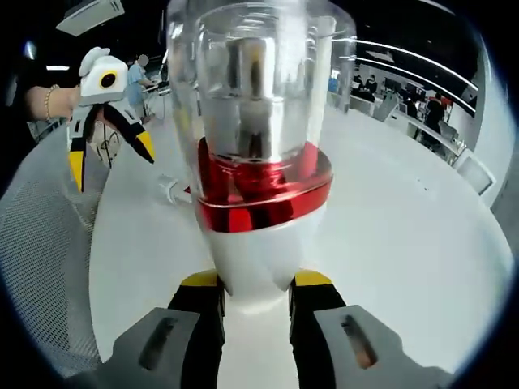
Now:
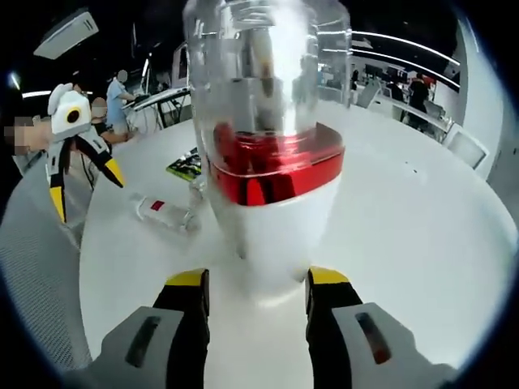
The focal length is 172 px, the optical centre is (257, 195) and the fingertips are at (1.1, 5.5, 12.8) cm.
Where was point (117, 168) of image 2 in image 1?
[150, 142]
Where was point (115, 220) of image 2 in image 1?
[136, 201]
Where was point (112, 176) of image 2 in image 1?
[143, 149]
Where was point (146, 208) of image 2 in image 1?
[178, 191]
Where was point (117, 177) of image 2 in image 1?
[149, 152]
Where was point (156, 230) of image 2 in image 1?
[185, 214]
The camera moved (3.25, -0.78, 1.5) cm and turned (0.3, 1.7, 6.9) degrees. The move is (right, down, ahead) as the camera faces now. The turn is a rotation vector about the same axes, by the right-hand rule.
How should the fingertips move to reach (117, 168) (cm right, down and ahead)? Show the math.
Match in image 1: (150, 142)
Lens distortion: too large to triangulate
Depth by eye ≈ 19.8 cm
Right of the camera ≈ -21.4 cm
Down from the camera ≈ -4.0 cm
Offset = (right, down, depth) − fingertips = (-21.4, -4.0, 19.8) − (1.1, 5.5, 12.8) = (-22.5, -9.5, 7.0) cm
Would closing now pinch that exact spot? no
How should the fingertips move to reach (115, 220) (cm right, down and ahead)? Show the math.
Match in image 1: (136, 201)
Lens distortion: too large to triangulate
Depth by eye ≈ 20.1 cm
Right of the camera ≈ -22.4 cm
Down from the camera ≈ 4.1 cm
Offset = (right, down, depth) − fingertips = (-22.4, 4.1, 20.1) − (1.1, 5.5, 12.8) = (-23.5, -1.4, 7.3) cm
Would closing now pinch that exact spot? no
